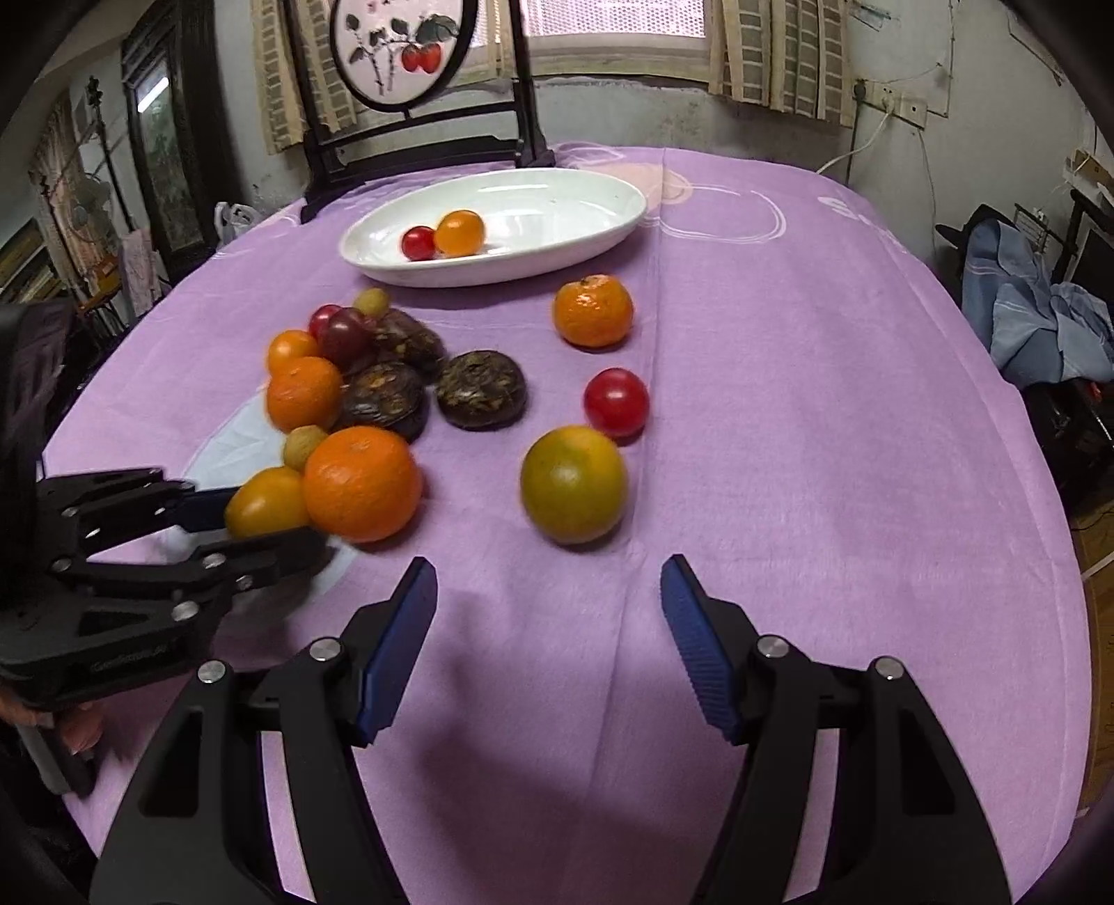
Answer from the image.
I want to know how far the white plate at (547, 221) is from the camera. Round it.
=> approximately 0.34 meters
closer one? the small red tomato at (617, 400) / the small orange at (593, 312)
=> the small red tomato
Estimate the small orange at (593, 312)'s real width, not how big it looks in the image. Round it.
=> approximately 0.04 meters
